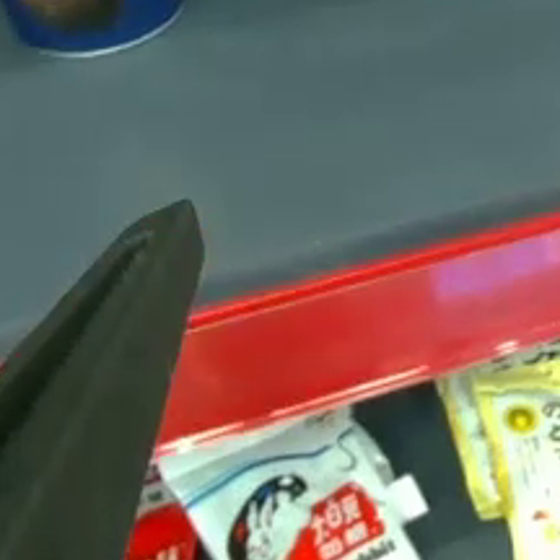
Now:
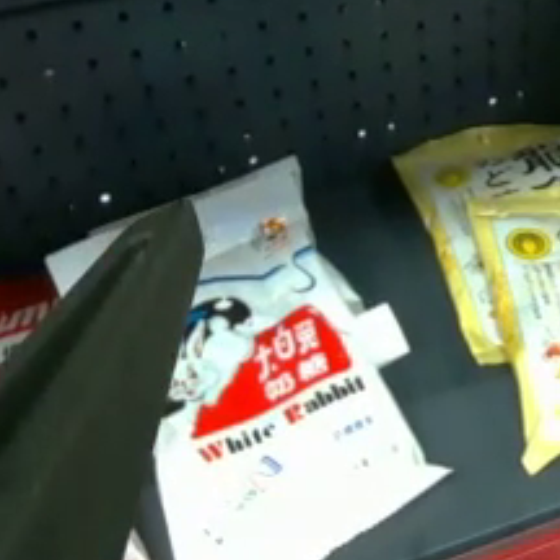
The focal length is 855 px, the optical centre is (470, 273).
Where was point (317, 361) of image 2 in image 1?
[359, 529]
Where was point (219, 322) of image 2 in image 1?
[283, 496]
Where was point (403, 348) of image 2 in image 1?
[422, 508]
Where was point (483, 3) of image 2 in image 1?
hidden
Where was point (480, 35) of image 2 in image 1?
hidden
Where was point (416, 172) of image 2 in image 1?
hidden
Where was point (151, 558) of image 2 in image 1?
out of view
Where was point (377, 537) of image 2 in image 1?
out of view
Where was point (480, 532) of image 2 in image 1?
out of view
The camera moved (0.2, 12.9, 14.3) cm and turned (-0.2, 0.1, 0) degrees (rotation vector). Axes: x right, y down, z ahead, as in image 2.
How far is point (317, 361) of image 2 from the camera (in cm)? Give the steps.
Same point in image 1: (359, 529)
Lens distortion: small
Without the rotation = (359, 529) rotated by (0.2, -0.1, 0) degrees = (358, 526)
Parallax in y = 526 - 361 = 165 px
Pixels from centre = 526 - 273 = 253 px
Depth = (focal length × move down - pixels from centre × move ahead) / parallax = (855 × 12.9 - 253 × 14.3) / 165 = (11029.5 - 3617.9) / 165 = 7411.6 / 165 = 44.9 cm
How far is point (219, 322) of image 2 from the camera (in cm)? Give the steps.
Same point in image 1: (283, 496)
Lens distortion: small
Without the rotation = (283, 496) rotated by (0.2, -0.1, 0) degrees = (282, 493)
Parallax in y = 493 - 322 = 171 px
Pixels from centre = 493 - 273 = 220 px
Depth = (focal length × move down - pixels from centre × move ahead) / parallax = (855 × 12.9 - 220 × 14.3) / 171 = (11029.5 - 3146) / 171 = 7883.5 / 171 = 46.1 cm
